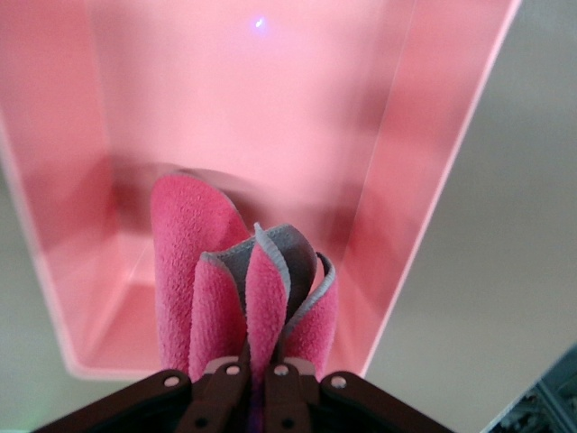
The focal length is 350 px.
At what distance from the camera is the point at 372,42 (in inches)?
9.97

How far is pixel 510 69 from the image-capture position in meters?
0.27

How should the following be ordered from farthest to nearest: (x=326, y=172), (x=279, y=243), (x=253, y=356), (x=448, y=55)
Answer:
(x=326, y=172), (x=448, y=55), (x=279, y=243), (x=253, y=356)

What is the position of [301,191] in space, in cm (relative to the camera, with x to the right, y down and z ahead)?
(1.0, -2.4, 31.6)

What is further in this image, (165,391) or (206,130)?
(206,130)

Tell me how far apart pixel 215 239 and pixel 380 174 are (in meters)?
0.14

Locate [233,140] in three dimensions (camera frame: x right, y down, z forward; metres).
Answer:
(-0.046, -0.063, 0.285)

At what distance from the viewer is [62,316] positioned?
246 millimetres

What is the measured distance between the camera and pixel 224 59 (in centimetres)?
25.3

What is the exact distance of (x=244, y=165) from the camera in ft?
0.98

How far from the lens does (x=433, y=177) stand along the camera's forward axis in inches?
8.59

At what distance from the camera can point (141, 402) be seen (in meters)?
0.10

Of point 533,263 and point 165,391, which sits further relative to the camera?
point 533,263

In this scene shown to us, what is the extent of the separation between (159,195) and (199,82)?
0.299 feet

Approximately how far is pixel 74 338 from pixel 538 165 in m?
0.42

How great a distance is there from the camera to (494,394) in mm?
529

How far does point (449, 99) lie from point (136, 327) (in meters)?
0.32

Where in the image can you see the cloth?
(244, 299)
